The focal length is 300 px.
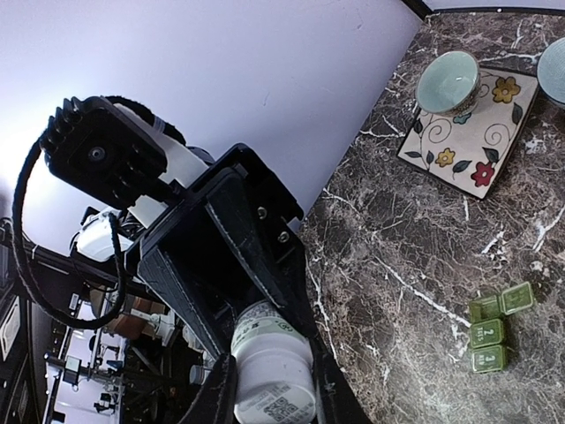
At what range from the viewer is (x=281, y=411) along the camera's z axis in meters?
0.08

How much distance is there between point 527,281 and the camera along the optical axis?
25.5cm

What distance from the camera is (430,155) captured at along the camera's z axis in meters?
0.44

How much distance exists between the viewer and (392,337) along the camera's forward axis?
397 millimetres

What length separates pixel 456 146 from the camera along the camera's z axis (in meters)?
0.40

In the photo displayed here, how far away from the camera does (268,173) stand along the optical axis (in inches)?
6.71

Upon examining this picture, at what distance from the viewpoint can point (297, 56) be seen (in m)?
0.61

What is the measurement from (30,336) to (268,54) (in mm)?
4786

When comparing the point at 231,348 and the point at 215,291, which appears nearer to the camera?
the point at 231,348

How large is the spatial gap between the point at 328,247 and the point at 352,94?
1.198 feet

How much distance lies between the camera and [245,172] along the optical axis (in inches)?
6.44

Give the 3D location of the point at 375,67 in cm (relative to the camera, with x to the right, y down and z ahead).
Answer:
(24.6, -35.2, 64.9)

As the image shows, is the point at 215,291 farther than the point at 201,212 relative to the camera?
Yes

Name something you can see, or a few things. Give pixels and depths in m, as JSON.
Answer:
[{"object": "containers", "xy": [494, 322], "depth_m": 0.255}]

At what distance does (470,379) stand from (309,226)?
1.614 ft

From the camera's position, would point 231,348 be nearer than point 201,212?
Yes

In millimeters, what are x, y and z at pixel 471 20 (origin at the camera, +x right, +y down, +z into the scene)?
(391, -379, 426)

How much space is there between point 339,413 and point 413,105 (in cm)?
59.0
